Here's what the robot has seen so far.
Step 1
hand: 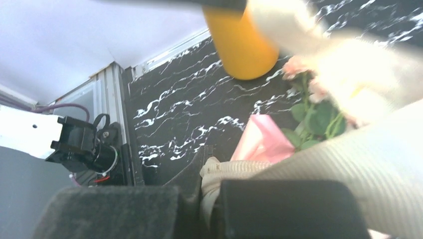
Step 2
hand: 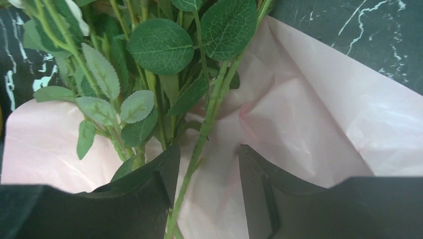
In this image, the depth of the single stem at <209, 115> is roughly 5.8 inches.
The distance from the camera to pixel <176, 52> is 4.9 inches.
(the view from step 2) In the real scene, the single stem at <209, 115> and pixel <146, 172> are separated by 2.6 inches, point to point.
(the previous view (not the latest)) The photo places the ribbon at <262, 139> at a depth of 11.3 inches.
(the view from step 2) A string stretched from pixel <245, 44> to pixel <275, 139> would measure 2.7 inches.
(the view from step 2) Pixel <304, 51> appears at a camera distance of 5.1 inches.
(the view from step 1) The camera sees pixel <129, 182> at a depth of 17.9 inches.
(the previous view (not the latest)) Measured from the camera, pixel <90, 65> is 25.2 inches away.
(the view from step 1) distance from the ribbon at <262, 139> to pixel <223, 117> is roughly 6.5 inches
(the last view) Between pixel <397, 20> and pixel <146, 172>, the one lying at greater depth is pixel <397, 20>.
